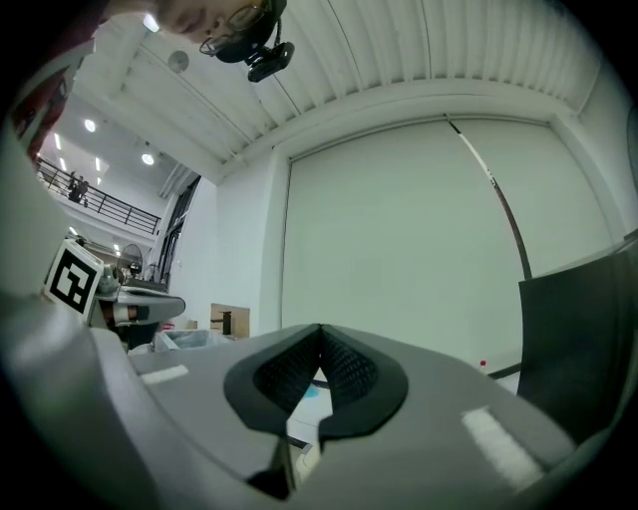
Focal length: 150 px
Prompt: Would you say pixel (301, 298) is behind pixel (317, 352), depth-wise, from the camera's view?
Response: Yes

Prompt: Distance of pixel (387, 122) relative to pixel (301, 298)? Roughly is fine.
Response: 180cm

Prompt: How far into the scene is pixel (320, 271), counting from the camera? Roughly is fine.
Response: 106cm

Prompt: Pixel (441, 205) and pixel (320, 271): distance? Roughly is fine.
Response: 94cm

Prompt: Guess how far pixel (387, 122) is from the lens. Roughly is fine.
Response: 113cm

